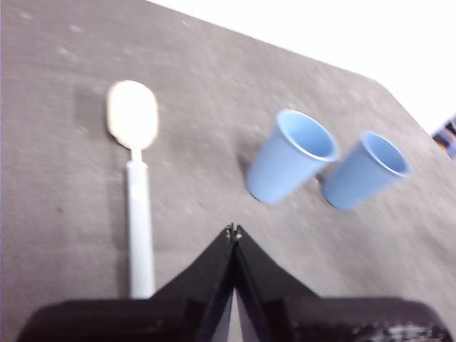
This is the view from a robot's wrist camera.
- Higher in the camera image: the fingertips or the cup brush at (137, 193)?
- The cup brush at (137, 193).
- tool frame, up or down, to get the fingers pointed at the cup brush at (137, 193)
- Down.
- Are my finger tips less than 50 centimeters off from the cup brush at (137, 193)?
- Yes.
